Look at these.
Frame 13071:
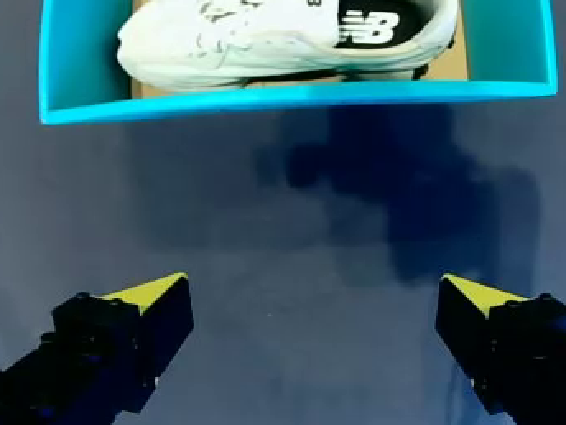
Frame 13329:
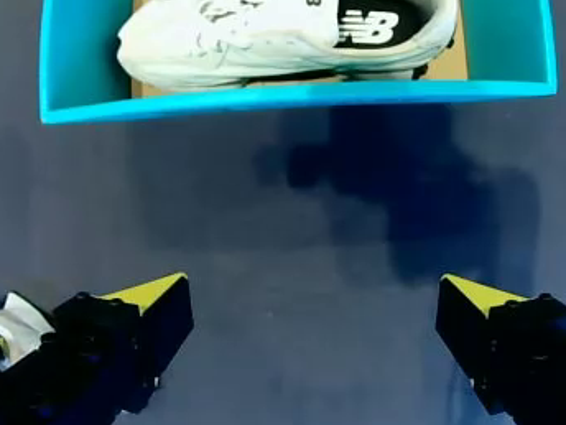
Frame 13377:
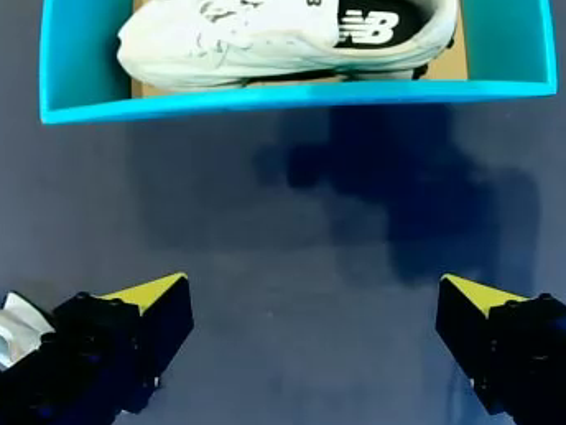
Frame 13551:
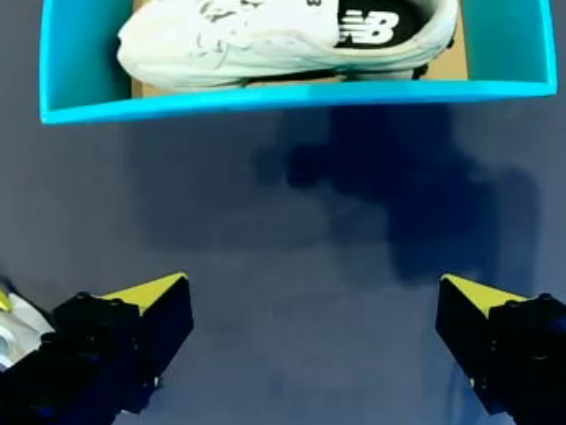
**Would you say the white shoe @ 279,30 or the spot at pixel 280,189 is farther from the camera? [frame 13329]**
The spot at pixel 280,189 sits farther back.

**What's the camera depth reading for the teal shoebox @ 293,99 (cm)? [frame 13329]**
19.1 cm or so.

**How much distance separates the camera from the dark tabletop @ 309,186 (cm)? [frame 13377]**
The dark tabletop @ 309,186 sits about 34.4 cm away.

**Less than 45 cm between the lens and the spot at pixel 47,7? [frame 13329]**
Yes.

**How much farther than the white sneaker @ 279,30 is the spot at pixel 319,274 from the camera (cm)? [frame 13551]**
16.6 cm.

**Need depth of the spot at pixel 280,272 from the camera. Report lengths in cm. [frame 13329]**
Close to 37.2 cm.

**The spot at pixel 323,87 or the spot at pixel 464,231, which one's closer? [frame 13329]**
The spot at pixel 323,87 is in front.

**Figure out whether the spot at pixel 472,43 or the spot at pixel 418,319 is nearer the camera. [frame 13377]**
Should be the spot at pixel 472,43.

